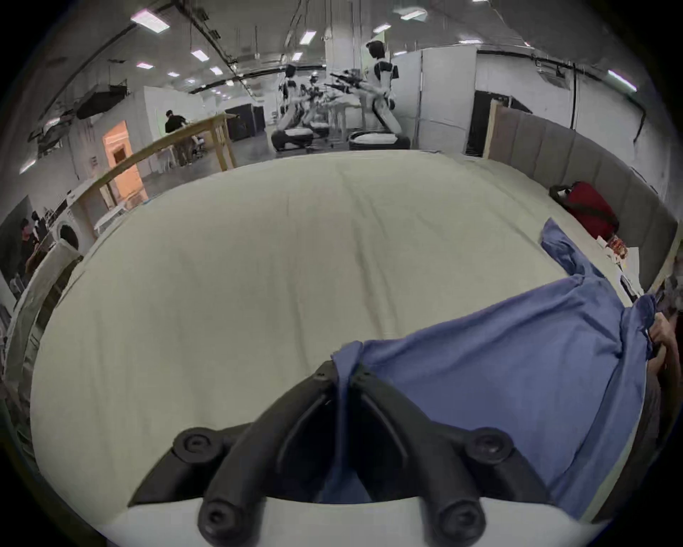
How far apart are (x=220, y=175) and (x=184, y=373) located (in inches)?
27.63

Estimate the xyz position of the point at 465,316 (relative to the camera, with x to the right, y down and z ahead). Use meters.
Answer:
(0.114, 0.038, 0.161)

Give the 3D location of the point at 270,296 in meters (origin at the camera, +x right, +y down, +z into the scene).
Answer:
(-0.069, 0.021, 0.185)

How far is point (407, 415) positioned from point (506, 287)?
0.704 ft

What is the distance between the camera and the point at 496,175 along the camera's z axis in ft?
1.86

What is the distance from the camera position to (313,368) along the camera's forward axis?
0.444 ft

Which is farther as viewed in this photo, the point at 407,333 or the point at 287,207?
the point at 287,207

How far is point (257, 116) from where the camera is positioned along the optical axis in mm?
5439

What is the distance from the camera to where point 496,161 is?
778mm

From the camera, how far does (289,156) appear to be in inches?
108.52

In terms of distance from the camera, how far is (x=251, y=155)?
3234 millimetres

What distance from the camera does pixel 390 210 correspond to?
1.002 feet

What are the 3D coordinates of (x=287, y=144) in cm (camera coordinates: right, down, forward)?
(-87.5, -211.5, 278.0)

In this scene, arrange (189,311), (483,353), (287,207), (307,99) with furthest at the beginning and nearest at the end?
(307,99), (287,207), (189,311), (483,353)

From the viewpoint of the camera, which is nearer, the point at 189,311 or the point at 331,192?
the point at 189,311

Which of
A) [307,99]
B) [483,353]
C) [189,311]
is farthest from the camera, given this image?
[307,99]

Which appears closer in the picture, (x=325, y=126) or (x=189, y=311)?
(x=189, y=311)

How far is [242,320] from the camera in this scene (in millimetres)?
165

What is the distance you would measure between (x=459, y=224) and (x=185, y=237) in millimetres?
456

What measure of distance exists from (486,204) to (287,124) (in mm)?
3481

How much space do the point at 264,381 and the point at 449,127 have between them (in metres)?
3.13

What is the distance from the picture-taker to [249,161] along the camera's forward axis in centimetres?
288.6

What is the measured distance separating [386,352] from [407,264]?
0.379 feet
